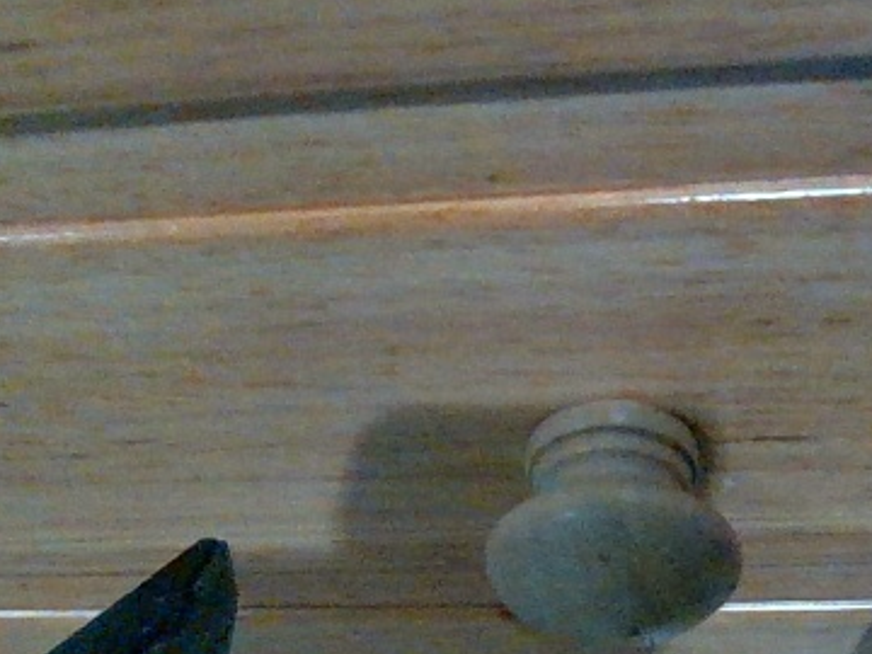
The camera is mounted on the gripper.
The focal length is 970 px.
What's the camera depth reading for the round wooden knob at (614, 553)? 0.086 metres.
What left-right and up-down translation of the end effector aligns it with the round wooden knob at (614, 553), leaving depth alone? Left 0.001 metres, then up 0.013 metres.
